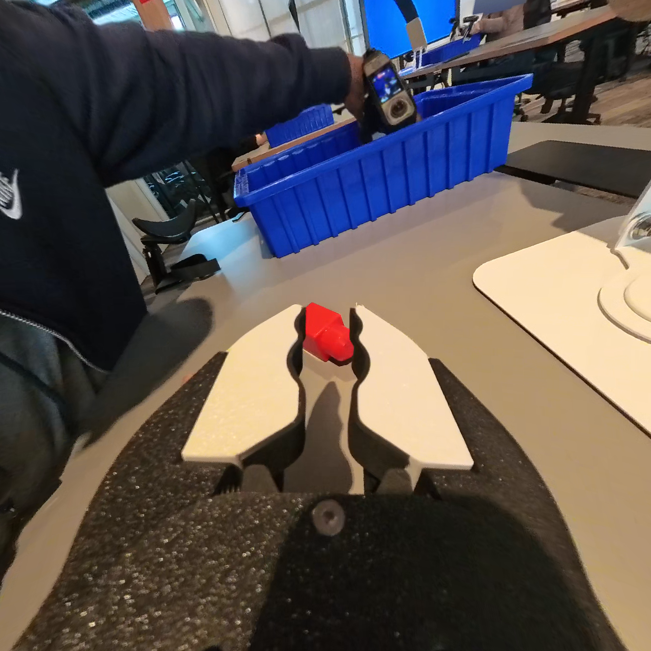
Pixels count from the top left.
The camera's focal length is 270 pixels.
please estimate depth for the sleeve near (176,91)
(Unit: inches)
The depth is 12.8 inches.
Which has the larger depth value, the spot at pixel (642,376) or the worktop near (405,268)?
the worktop near (405,268)
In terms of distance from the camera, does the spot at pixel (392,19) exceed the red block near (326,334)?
yes
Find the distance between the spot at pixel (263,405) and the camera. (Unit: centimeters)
Close to 7.6 centimeters.
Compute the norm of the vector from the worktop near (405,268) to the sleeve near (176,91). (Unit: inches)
It comes to 13.5 inches.
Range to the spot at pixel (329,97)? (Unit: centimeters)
42.1 centimeters from the camera.
